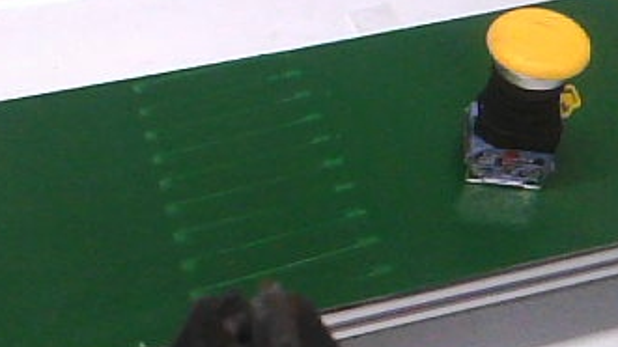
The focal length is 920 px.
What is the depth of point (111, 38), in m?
0.563
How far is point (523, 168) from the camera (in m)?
0.384
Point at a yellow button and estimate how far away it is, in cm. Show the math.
Position in the image: (534, 43)
Opposite edges: (488, 43), (589, 43)
Size in pixels = 589 − 488 = 101 px
Real size ≈ 3.7 cm
Depth = focal length × real size ÷ size in pixels = 920 × 3.7 ÷ 101 = 33.7 cm
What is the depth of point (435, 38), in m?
0.459
